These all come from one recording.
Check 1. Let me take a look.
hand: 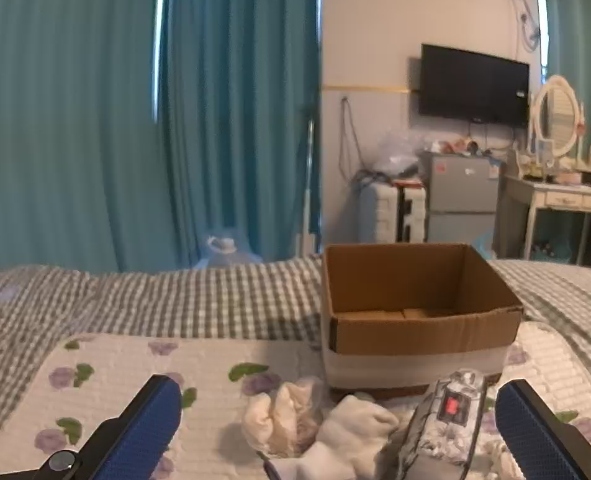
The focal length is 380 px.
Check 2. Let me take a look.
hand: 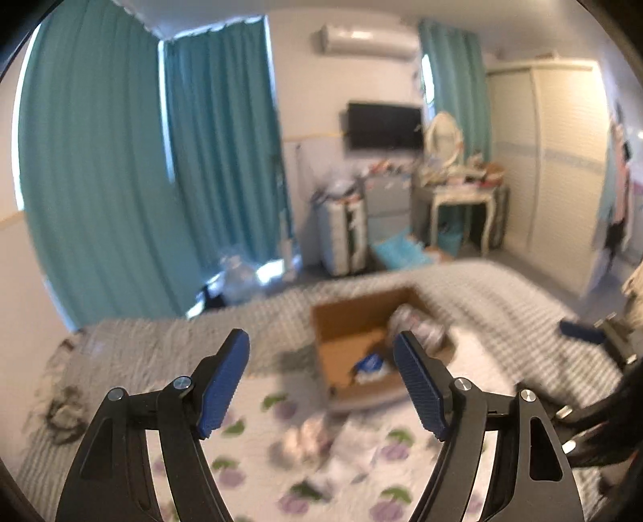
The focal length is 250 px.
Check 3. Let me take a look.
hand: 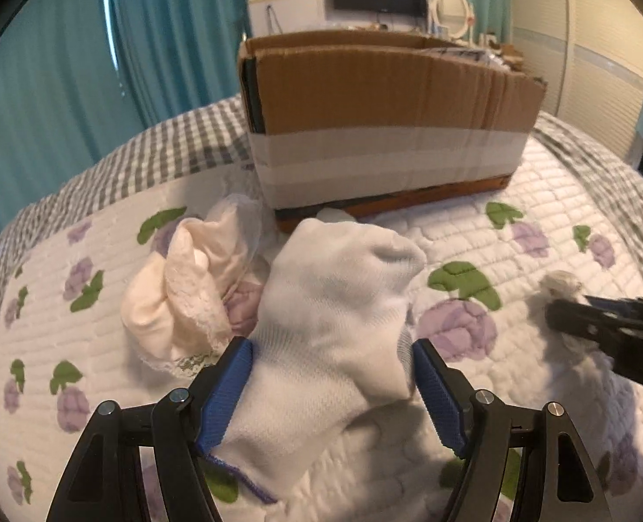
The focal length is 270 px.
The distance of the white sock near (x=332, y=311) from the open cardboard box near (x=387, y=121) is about 0.3 feet.
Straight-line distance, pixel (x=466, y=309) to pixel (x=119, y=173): 1.3 feet.
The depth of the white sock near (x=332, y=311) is 0.3 feet.
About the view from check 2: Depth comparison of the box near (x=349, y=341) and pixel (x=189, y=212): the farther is pixel (x=189, y=212).
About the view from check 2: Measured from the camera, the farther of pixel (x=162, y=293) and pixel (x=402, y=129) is pixel (x=402, y=129).
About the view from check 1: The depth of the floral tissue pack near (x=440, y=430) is 0.8 feet.
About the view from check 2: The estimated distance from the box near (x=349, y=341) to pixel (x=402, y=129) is 6.6 feet.
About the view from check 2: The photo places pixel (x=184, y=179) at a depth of 5.7 feet.
